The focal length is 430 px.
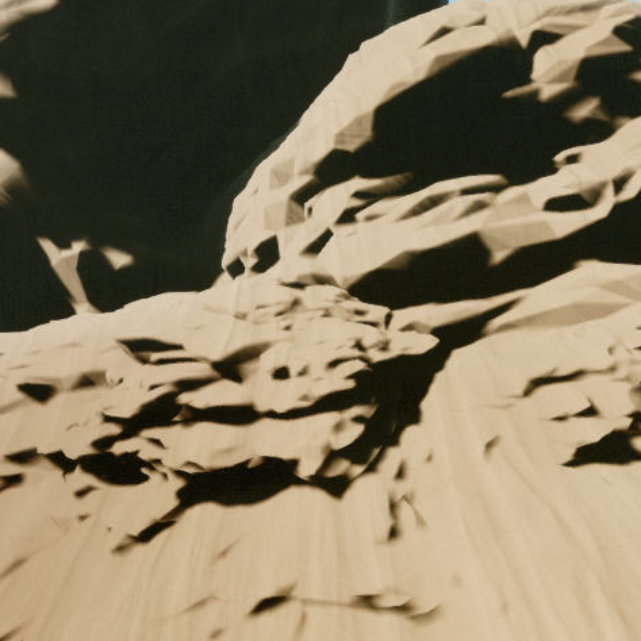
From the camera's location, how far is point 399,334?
1243cm

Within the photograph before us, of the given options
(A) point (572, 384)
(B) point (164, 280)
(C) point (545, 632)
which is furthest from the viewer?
(B) point (164, 280)

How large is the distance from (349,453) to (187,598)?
12.6 feet

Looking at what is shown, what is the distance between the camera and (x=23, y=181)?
21695 mm

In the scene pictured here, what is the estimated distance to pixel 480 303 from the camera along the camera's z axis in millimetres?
12342

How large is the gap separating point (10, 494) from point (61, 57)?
74.0 ft

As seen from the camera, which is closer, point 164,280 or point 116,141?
point 164,280

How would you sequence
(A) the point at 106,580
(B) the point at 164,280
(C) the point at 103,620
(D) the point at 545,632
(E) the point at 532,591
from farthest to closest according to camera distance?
(B) the point at 164,280 > (A) the point at 106,580 > (C) the point at 103,620 > (E) the point at 532,591 > (D) the point at 545,632

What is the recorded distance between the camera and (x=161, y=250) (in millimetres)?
23655

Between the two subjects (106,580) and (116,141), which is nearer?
(106,580)

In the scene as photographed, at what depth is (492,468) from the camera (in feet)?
30.4

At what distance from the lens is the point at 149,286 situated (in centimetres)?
2246

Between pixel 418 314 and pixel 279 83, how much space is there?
71.9ft

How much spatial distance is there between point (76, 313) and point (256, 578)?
16.5 meters

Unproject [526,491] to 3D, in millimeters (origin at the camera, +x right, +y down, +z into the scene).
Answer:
(4132, 3380, 8619)

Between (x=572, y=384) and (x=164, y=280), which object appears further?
(x=164, y=280)

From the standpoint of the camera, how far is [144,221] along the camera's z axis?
2405 cm

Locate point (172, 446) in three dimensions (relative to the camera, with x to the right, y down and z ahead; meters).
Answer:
(-3.15, 2.68, 9.78)

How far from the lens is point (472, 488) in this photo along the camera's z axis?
8964 mm

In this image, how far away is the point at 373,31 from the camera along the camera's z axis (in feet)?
94.4

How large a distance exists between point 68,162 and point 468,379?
969 inches

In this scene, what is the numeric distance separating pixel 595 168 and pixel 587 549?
424 inches

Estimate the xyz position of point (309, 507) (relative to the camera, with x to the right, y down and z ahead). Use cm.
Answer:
(-19, 367, 888)
